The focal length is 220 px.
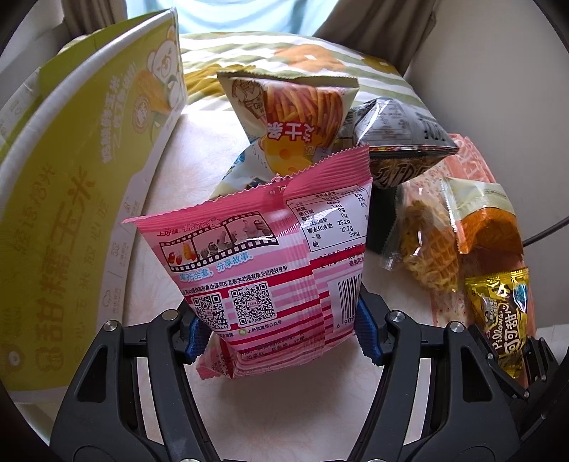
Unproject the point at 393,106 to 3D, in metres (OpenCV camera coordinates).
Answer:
(0.080, -0.083, 0.133)

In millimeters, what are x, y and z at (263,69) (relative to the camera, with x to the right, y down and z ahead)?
(-73, -504, 618)

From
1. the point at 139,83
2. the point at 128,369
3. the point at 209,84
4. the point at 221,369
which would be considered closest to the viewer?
the point at 128,369

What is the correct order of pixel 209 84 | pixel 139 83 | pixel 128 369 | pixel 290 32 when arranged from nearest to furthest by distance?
1. pixel 128 369
2. pixel 139 83
3. pixel 209 84
4. pixel 290 32

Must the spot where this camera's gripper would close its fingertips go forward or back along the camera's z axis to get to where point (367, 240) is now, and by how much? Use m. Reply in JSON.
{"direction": "forward", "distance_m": 0.045}

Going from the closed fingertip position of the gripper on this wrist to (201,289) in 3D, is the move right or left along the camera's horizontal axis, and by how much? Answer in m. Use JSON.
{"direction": "left", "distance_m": 0.030}

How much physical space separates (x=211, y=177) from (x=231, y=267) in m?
0.13

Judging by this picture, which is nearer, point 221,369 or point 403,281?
point 221,369

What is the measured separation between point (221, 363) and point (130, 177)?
14.3 cm

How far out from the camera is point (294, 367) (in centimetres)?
12.5

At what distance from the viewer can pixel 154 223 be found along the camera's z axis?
70 millimetres

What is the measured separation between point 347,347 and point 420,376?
0.281ft

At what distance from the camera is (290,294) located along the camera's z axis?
3.10 inches

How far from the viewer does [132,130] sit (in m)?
0.13

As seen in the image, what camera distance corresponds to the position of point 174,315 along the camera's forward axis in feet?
0.24

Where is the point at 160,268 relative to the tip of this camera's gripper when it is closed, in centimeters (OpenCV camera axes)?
(-9.2, 0.2, 1.0)

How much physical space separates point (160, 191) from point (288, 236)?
0.471 ft

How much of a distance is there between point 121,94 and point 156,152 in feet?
0.24

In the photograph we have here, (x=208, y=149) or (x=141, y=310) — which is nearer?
(x=141, y=310)

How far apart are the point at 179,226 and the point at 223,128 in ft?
0.57

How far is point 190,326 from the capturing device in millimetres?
72

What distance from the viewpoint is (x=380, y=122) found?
130mm

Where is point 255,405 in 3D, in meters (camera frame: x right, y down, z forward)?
(-0.020, 0.126, 0.107)

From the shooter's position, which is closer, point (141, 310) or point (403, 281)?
point (141, 310)

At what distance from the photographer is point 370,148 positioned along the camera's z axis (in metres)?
0.13

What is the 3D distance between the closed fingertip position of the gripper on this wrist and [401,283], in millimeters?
108

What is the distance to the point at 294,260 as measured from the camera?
0.260 feet
